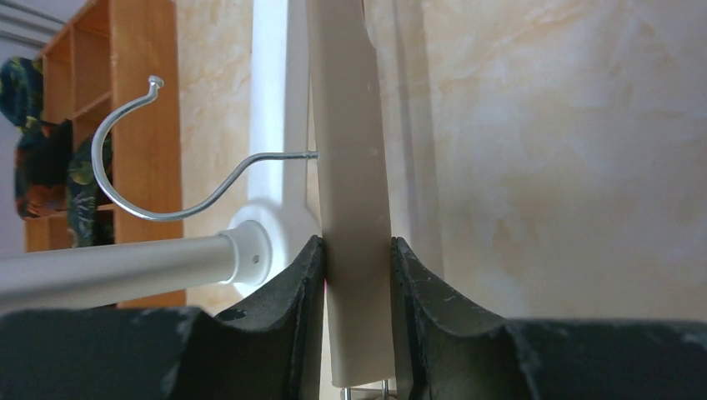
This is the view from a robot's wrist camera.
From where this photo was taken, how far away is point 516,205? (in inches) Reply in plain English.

It's roughly 5.6 inches from the lens.

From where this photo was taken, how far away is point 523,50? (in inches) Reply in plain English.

It's roughly 5.5 inches from the lens.

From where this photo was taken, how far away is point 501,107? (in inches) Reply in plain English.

It's roughly 5.7 inches from the lens.

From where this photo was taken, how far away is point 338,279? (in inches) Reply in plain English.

It's roughly 5.3 inches from the lens.

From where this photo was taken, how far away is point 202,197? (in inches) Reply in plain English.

It's roughly 11.0 inches from the lens.

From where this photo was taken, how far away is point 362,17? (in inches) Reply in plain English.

It's roughly 5.6 inches from the lens.

